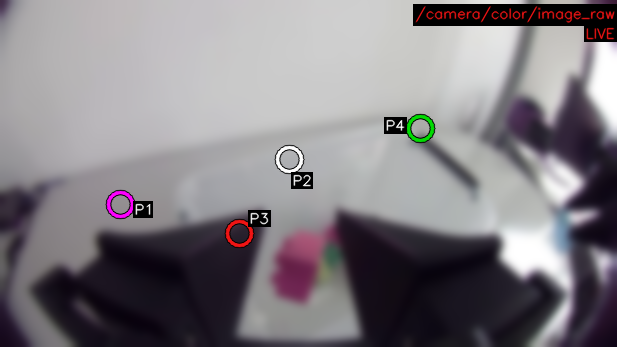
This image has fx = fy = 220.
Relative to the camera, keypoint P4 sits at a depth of 65 centimetres.
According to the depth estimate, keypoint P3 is 7 centimetres from the camera.
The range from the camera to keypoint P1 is 32 centimetres.
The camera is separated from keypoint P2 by 22 centimetres.
